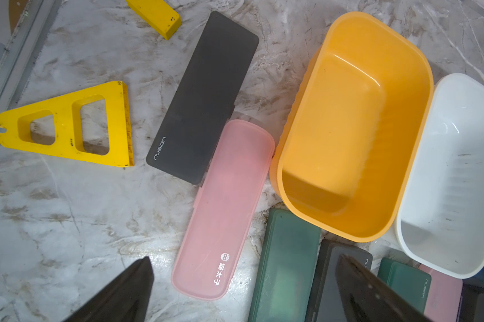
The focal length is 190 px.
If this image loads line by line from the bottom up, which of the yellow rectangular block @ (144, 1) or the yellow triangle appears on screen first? the yellow triangle
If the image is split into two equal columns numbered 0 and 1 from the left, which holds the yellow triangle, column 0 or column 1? column 0
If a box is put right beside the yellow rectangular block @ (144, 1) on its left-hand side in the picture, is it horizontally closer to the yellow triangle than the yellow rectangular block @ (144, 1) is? yes
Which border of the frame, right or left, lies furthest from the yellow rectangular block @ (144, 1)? right
